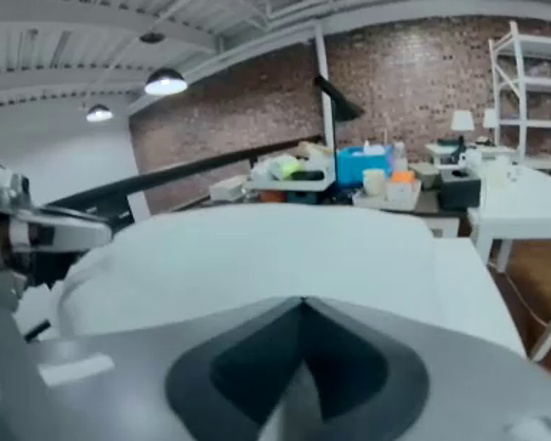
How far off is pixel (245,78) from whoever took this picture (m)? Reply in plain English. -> I'd estimate 3.04 m.
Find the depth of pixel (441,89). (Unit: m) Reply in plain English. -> About 1.79 m from the camera.
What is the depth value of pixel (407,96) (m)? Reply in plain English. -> Roughly 2.03 m.
